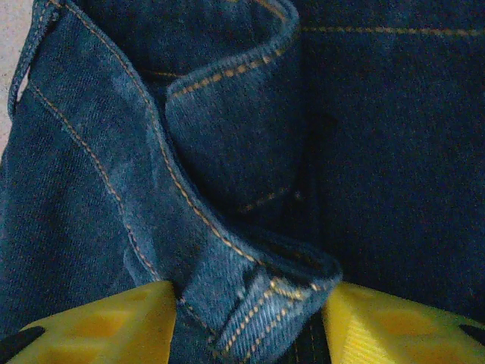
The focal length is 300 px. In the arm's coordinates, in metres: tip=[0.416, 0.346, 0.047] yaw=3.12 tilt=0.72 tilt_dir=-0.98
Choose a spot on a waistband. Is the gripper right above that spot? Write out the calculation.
Waistband: pixel (227, 250)
Going straight down, the gripper lands at: (248, 295)
Offset right in the image ≈ 0.004 m
Offset up in the image ≈ 0.015 m
Image right, in the arm's axes = (cos(yaw), sin(yaw)) = (cos(3.12), sin(3.12)) = (-1.000, 0.022)
Image up, in the arm's axes = (-sin(yaw), cos(yaw)) = (-0.022, -1.000)
Move = offset right × image right + offset up × image up = 0.004 × (-1.000, 0.022) + 0.015 × (-0.022, -1.000) = (-0.004, -0.015) m
Target = tip + move = (0.416, 0.346) + (-0.004, -0.015) = (0.412, 0.331) m
Distance to move = √((-0.004)² + (-0.015)²) = 0.016 m
Lined up (within 0.02 m)? 0.016 < 0.02, so yes
